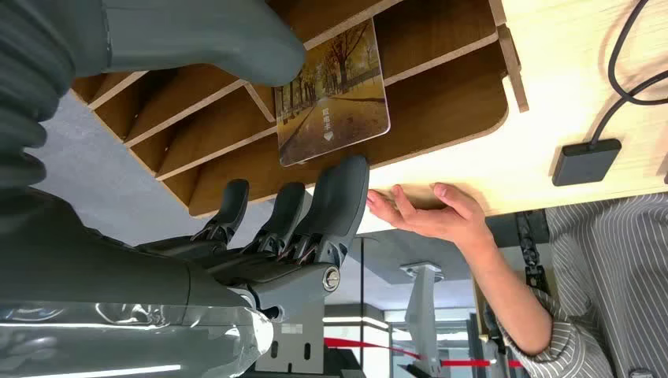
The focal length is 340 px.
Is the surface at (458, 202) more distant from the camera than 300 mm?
Yes.
